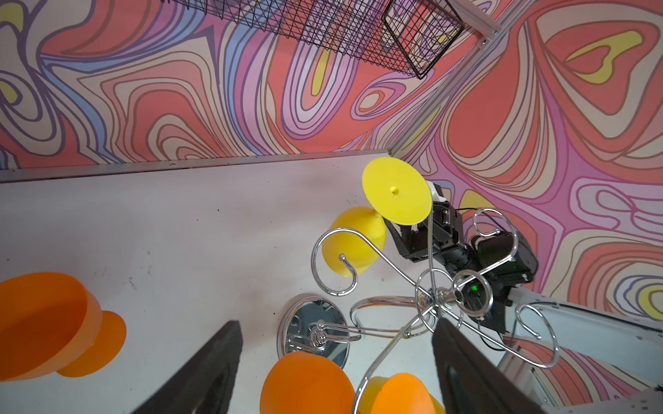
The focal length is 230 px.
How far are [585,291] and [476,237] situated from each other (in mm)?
413

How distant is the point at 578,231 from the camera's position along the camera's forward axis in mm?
568

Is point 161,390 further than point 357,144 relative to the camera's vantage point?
No

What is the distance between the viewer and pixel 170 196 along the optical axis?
47.3 centimetres

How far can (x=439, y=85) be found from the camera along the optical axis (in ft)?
2.51

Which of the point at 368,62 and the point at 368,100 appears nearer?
the point at 368,62

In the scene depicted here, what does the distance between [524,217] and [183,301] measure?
0.84 metres

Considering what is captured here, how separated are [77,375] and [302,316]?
317 millimetres

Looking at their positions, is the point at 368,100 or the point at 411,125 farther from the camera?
the point at 411,125

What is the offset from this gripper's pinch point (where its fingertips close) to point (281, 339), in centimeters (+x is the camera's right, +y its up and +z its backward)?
(-9.4, -18.2, -33.0)

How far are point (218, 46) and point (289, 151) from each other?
1.068 feet

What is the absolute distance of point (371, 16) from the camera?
47.4 centimetres

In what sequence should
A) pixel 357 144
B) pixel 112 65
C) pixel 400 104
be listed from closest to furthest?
1. pixel 112 65
2. pixel 400 104
3. pixel 357 144

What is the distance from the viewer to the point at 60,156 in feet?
1.35

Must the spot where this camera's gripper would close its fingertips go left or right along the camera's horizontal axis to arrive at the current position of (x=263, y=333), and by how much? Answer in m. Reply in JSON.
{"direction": "left", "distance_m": 0.128}

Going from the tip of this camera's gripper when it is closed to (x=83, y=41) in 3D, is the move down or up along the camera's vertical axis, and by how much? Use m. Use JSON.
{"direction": "up", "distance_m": 0.258}

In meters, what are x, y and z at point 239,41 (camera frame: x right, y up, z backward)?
(-0.165, 0.265, -0.403)

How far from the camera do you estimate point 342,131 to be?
2.420 ft

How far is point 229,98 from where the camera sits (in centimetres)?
48.0

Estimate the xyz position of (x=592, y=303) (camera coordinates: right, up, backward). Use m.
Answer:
(0.635, -0.230, -0.568)

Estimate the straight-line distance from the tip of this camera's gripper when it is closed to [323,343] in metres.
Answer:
0.40

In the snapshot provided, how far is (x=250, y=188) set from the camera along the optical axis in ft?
1.86

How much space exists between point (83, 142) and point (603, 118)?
105.1cm

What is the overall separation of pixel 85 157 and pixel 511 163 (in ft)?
3.27

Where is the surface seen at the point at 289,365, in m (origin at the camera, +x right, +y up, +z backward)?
(-0.048, -0.166, -0.254)

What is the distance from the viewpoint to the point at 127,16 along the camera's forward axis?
31.6 centimetres

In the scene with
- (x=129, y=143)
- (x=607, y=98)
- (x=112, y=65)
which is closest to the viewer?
(x=112, y=65)
